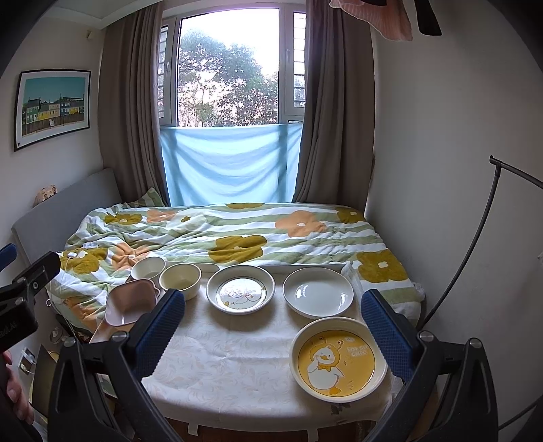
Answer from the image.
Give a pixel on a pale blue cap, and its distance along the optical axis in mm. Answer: No pale blue cap in view, so I can't say.
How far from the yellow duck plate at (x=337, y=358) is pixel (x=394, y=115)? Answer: ~1275 mm
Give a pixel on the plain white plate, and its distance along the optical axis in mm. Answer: (x=318, y=292), 507 mm
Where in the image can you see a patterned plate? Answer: (x=240, y=289)
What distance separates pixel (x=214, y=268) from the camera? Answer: ~561 mm
